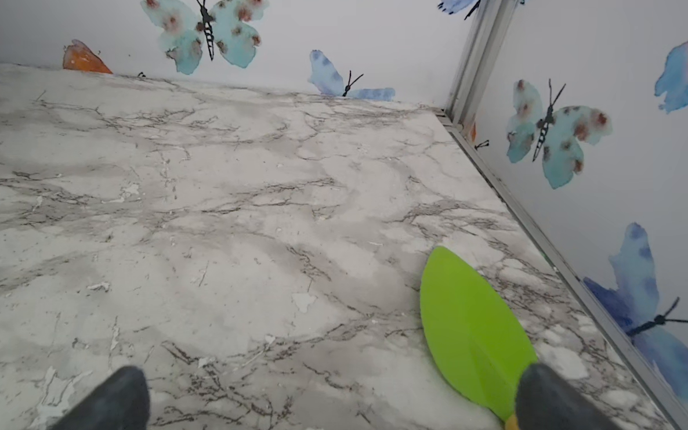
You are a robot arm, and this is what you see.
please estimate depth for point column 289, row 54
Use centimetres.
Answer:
50.5cm from the camera.
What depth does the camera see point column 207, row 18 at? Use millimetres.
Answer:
Looks like 457mm.
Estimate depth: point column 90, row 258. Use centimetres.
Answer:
It's about 25.1cm away.
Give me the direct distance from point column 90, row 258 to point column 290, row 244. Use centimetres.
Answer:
About 13.5cm.
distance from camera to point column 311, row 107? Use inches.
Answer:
18.7in or so.
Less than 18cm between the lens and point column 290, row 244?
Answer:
nope
